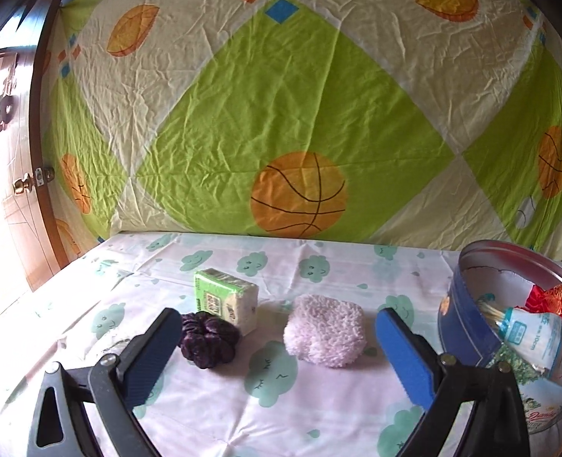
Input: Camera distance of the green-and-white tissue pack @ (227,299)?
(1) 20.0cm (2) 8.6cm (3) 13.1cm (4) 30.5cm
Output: (1) 20.0cm
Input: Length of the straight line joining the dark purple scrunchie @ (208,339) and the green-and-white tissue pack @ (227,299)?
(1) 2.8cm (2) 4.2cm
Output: (2) 4.2cm
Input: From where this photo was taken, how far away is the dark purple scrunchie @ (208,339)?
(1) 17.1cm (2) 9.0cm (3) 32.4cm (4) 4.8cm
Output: (1) 17.1cm
